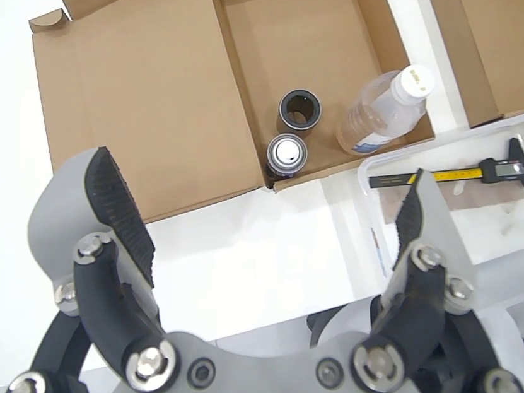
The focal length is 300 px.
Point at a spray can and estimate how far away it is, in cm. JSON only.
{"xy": [285, 152], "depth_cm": 32.0}
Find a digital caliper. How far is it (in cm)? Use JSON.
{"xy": [462, 172], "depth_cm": 41.7}
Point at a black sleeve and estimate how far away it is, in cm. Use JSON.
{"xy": [301, 111], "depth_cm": 38.8}
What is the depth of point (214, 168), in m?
0.359
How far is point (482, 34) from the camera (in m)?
0.456
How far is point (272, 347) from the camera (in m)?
1.072
